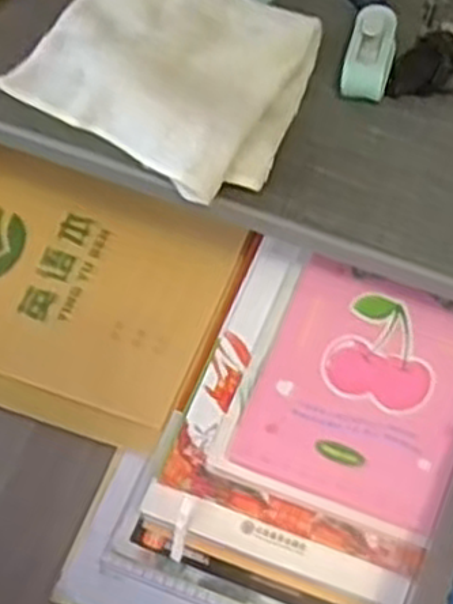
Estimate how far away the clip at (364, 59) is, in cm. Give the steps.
Opposite edges: (384, 5), (357, 100)
Real span ≈ 5.7 cm
Span in pixels = √((384 - 357)² + (100 - 5)²) = 99 px
Focal length ≈ 940 px
Depth = focal length × real span / span in pixels = 940 × 5.7 / 99 = 54.1 cm
